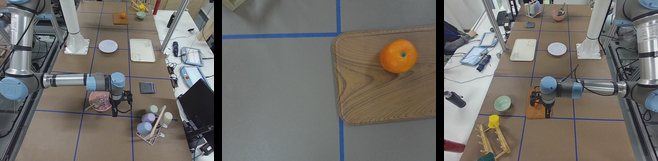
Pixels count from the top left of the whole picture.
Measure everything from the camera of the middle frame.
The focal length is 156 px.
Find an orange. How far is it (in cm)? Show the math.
Location: (398, 56)
Endpoints: (390, 43), (407, 71)
Apparent size = √((407 − 390)² + (71 − 43)²) = 33 px
Physical size ≈ 6.6 cm
Depth = focal length × physical size ÷ apparent size = 156 × 6.6 ÷ 33 = 31.2 cm
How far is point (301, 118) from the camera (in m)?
0.369
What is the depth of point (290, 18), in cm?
37.3
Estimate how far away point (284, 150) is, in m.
0.368
